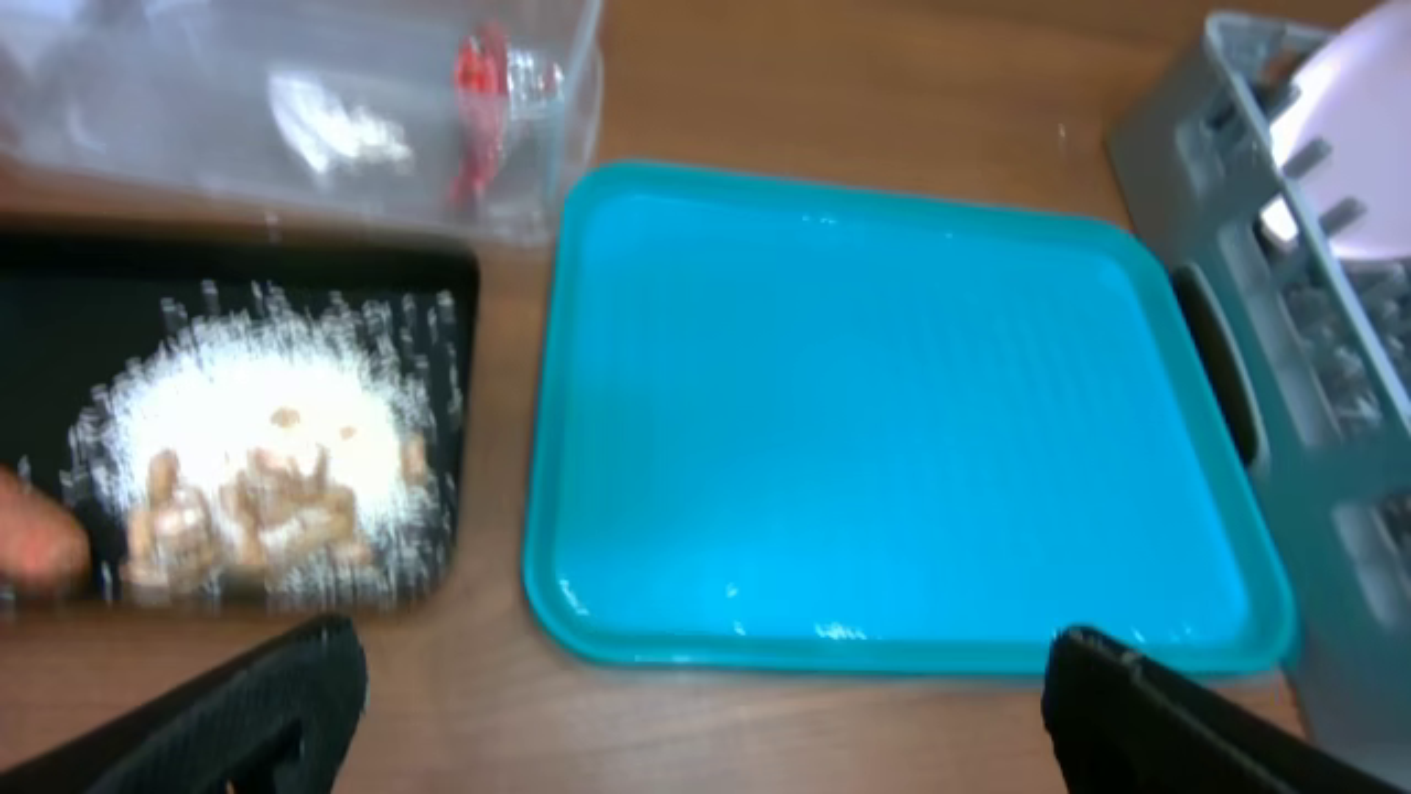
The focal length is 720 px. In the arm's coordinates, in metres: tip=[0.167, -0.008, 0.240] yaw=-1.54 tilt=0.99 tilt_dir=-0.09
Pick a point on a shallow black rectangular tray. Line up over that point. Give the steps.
Shallow black rectangular tray: pixel (91, 279)
Going straight down, the gripper lands at: (600, 761)
Error right in the picture ≈ -0.282 m
Error up in the picture ≈ 0.219 m
Picture right, in the arm's axes = (cos(yaw), sin(yaw)) = (cos(-1.54), sin(-1.54)) = (0.031, -1.000)
Picture up, in the arm's axes = (-sin(yaw), cos(yaw)) = (1.000, 0.031)
Move = error right × picture right + error up × picture up = -0.282 × (0.031, -1.000) + 0.219 × (1.000, 0.031) = (0.210, 0.289) m
Goal = tip + move = (0.167, -0.008) + (0.210, 0.289) = (0.377, 0.281) m
Length of the move = √(0.210² + 0.289²) = 0.357 m
Lined up before the move (within 0.02 m)? 0.357 ≥ 0.02, so no
